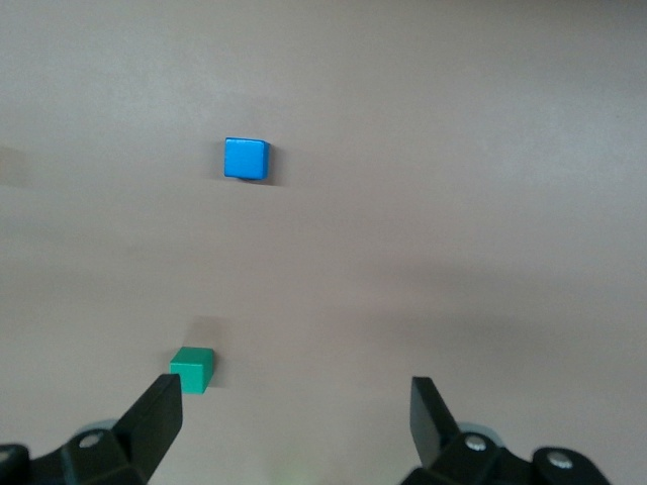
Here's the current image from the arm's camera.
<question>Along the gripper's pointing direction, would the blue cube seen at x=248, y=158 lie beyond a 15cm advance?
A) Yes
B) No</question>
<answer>A</answer>
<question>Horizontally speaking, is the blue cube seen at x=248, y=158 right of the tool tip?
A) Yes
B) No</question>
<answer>B</answer>
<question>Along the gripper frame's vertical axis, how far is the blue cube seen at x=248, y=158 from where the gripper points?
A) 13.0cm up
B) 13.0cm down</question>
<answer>A</answer>
